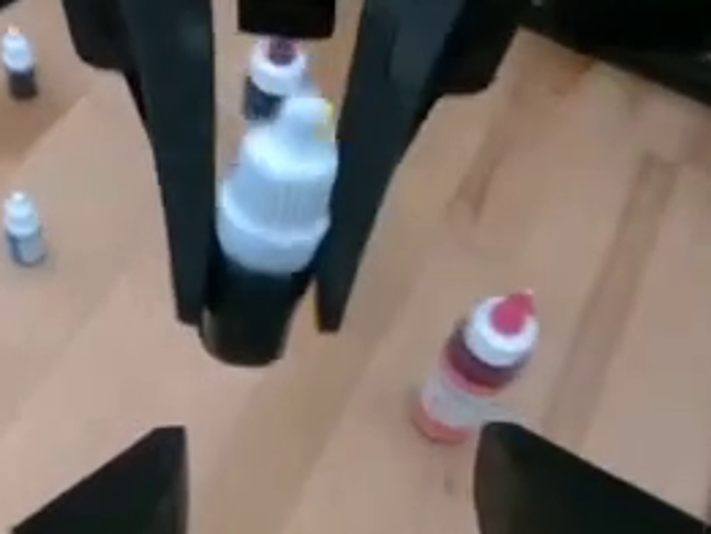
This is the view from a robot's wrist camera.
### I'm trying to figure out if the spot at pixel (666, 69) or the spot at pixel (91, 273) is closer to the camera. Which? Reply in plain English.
Going with the spot at pixel (91, 273).

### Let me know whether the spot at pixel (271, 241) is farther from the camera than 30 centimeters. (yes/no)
No

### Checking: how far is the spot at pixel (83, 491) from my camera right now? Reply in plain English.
That's 8.0 centimeters.

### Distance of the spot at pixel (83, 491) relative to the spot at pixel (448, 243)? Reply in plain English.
It's about 46.0 centimeters.

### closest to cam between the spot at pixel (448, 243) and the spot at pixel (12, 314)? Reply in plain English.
That would be the spot at pixel (12, 314).

